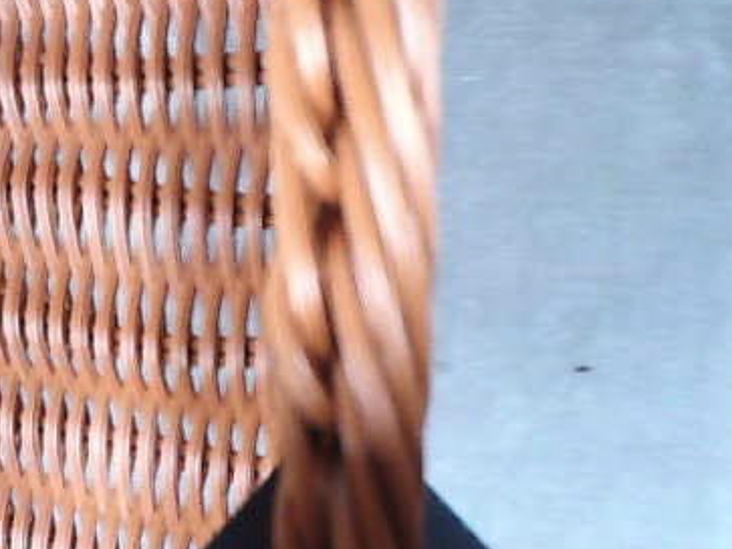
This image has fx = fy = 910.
range to the wicker basket seen at (341,212) = 3.2 inches
closer one (the spot at (357,301), the spot at (571,9)) = the spot at (357,301)
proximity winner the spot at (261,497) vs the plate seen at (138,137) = not in view
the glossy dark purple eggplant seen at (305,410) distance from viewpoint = glossy dark purple eggplant not found
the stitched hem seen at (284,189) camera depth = can't see any stitched hem
estimated depth of the spot at (571,73) = 13.8 inches
